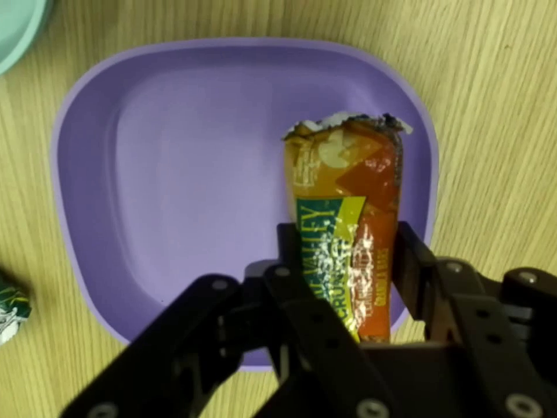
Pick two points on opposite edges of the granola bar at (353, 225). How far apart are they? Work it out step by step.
Physical size: about 3.8 cm
Opposite edges: (294, 219), (395, 230)
Size in the image = sqrt((395 - 294)^2 + (230 - 219)^2) = 102 px
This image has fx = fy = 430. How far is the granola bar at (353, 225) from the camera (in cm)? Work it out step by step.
Depth = focal length * physical size / size in the image = 430 * 3.8 / 102 = 16.0 cm
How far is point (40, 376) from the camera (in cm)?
31.8
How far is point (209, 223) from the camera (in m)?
0.252
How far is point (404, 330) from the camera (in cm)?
27.9
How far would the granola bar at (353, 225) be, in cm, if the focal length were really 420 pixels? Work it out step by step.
Depth = focal length * physical size / size in the image = 420 * 3.8 / 102 = 15.6 cm
